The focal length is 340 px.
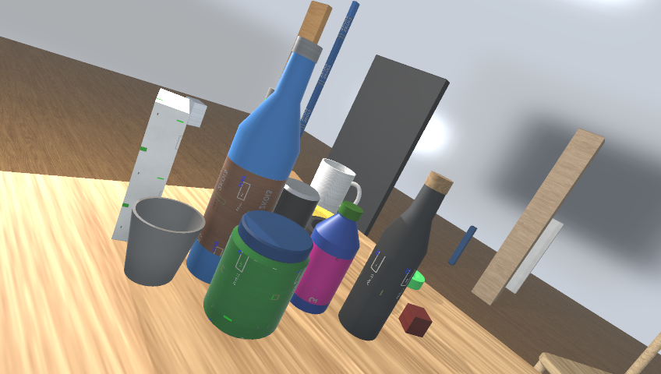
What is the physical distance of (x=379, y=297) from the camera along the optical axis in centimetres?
42.6

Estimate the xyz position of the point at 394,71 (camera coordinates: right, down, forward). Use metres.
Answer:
(0.400, -0.720, 2.124)

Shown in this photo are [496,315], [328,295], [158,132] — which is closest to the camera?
[158,132]

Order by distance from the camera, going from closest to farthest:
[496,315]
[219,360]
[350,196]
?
[219,360], [350,196], [496,315]

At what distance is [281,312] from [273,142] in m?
0.182

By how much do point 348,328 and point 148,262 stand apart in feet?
0.832

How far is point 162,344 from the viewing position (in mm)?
309

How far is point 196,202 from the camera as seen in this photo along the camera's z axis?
0.585m

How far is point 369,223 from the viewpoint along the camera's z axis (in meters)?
2.148

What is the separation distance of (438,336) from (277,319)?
300 mm

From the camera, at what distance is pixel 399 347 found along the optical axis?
46.5 cm

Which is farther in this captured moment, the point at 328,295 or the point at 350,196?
the point at 350,196

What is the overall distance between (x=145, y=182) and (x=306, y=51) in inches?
9.26

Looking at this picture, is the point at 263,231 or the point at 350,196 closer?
the point at 263,231

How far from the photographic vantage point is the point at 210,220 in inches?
15.62

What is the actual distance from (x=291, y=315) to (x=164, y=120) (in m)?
0.273

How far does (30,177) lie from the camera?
1.462 feet

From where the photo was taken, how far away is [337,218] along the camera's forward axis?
0.432 meters

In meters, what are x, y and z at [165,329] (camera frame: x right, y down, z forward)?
(-0.157, 0.136, 0.324)

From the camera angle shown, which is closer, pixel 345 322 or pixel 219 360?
pixel 219 360

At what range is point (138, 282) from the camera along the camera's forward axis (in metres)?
0.360

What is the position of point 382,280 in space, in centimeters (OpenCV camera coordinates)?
(6.4, 11.6, 42.2)

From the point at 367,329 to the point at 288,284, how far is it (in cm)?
15.8
